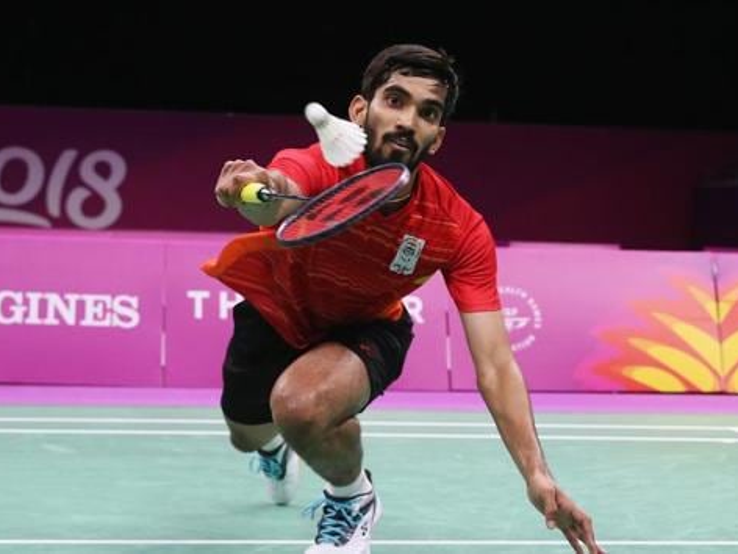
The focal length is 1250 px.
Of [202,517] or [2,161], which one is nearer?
[202,517]

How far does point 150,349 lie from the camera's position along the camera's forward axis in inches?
300

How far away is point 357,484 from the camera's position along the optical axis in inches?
139

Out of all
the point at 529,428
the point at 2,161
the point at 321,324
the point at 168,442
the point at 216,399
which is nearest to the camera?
the point at 529,428

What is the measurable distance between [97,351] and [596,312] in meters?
3.13

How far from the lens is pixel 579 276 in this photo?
8007 mm

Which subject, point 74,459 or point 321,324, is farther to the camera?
point 74,459

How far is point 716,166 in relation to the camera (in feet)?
49.6

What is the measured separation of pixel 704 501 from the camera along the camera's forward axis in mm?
4559

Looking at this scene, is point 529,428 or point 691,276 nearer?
point 529,428

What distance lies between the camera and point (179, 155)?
1429 cm

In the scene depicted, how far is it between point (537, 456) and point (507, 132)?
12105 millimetres

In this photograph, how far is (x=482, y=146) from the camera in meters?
14.7

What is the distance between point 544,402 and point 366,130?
459cm

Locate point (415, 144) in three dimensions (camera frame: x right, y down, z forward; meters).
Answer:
(0.12, -0.33, 3.15)

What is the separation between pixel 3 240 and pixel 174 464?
3.01 metres

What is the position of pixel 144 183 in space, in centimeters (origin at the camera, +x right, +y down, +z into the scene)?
(-255, -106, 1420)

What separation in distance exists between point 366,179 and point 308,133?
38.5 feet

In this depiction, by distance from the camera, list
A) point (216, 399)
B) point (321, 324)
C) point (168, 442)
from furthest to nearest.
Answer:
point (216, 399), point (168, 442), point (321, 324)

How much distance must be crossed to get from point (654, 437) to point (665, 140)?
9394 millimetres

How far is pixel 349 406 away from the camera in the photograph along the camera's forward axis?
3.38 meters

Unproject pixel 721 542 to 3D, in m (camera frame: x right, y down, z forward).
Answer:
(1.11, 0.83, 3.91)

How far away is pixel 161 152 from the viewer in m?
14.2
